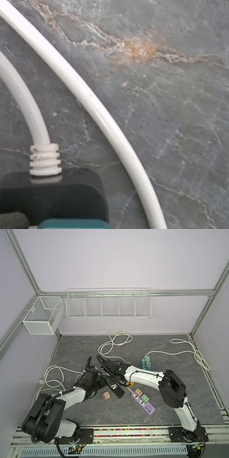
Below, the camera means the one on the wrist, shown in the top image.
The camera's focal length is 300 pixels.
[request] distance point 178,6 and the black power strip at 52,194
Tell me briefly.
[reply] Close to 0.10 m.
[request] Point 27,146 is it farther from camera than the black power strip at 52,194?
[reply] yes
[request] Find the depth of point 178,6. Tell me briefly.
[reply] The camera is 0.14 m from point 178,6.
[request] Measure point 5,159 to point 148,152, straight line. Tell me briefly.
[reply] ~0.07 m
